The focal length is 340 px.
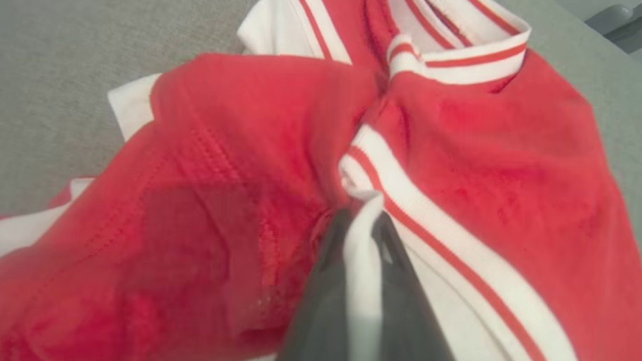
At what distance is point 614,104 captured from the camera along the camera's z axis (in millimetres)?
244

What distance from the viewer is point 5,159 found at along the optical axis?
0.147m

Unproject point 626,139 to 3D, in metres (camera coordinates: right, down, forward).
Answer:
(0.251, -0.035, 0.248)

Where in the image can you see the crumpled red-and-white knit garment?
[215,207]

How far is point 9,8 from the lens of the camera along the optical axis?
16.0 centimetres

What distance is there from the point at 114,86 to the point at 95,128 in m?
0.021

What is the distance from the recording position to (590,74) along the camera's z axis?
23.8 cm

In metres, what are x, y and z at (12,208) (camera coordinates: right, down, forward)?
(-0.120, 0.011, 0.145)

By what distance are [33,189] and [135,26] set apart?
0.271ft

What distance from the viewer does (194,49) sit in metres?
0.174

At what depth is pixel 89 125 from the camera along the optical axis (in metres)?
0.156

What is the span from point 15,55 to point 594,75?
347 mm

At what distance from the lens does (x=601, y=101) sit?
24.4cm

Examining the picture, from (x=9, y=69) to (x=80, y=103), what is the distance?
0.031 m

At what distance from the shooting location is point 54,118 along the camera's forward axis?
0.505ft
